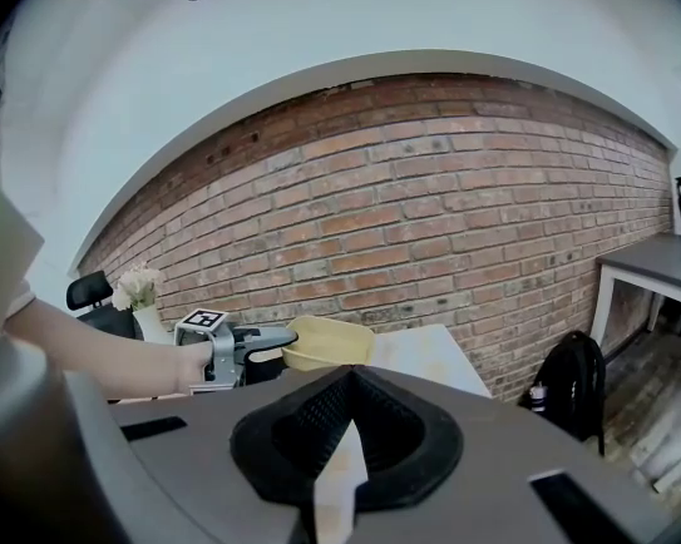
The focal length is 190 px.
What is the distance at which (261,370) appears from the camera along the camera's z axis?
0.869ft

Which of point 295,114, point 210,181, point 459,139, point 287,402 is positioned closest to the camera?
point 287,402

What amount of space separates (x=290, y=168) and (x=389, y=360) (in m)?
0.58

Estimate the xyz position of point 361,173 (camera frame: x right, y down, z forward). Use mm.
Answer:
(59, -284, 505)

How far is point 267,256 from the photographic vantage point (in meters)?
0.60

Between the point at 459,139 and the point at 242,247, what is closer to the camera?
the point at 459,139

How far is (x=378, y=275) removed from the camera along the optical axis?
557 millimetres

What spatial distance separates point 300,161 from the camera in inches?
20.61

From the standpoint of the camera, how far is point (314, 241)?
56.8 cm

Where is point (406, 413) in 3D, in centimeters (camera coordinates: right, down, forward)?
(2.6, 5.7, 6.3)

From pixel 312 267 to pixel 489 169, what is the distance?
631 mm

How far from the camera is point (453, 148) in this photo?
1.458ft

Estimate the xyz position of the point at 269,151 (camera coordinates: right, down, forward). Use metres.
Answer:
(-0.233, -0.386, 0.529)

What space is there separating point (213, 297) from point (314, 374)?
75.4 cm

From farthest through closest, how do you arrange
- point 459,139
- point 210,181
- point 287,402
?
point 210,181
point 459,139
point 287,402

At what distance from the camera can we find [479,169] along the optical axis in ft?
1.45

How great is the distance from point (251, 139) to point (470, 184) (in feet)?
2.34

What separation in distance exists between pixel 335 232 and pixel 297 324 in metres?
0.30

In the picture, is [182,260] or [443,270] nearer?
[443,270]

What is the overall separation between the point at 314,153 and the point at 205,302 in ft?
2.29

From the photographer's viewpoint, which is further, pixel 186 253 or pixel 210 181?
pixel 186 253

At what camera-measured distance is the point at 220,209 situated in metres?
0.60

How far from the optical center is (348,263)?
22.21 inches
